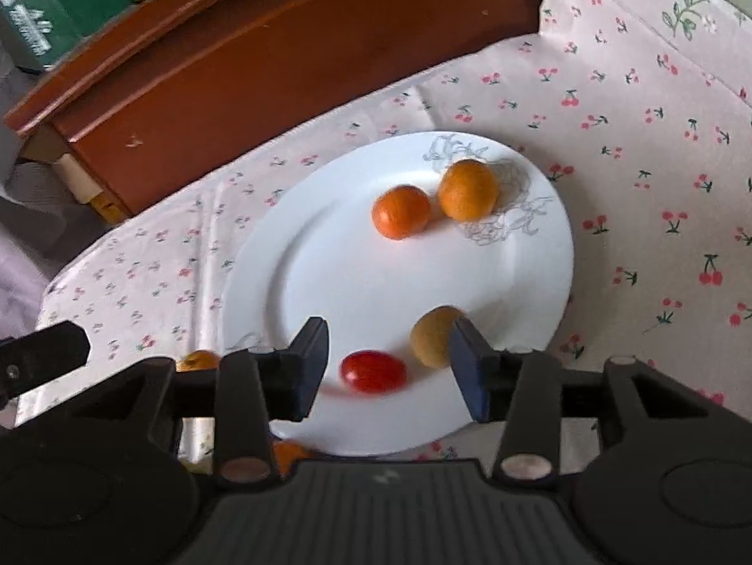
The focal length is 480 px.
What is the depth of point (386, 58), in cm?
36.8
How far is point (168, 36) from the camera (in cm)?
31.7
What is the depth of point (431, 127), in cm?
33.5
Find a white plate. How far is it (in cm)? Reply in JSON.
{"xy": [318, 256], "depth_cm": 29.1}
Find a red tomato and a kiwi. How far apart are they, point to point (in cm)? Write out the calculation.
Red tomato: at (367, 372), depth ~ 20.9 cm
Kiwi: at (428, 337), depth ~ 20.2 cm
Offset in the image plane ~ 3.2 cm
Depth offset = 20.9 - 20.2 = 0.7 cm
Straight-line distance = sqrt(offset in the image plane**2 + depth offset**2) = sqrt(3.2**2 + 0.7**2) = 3.3 cm
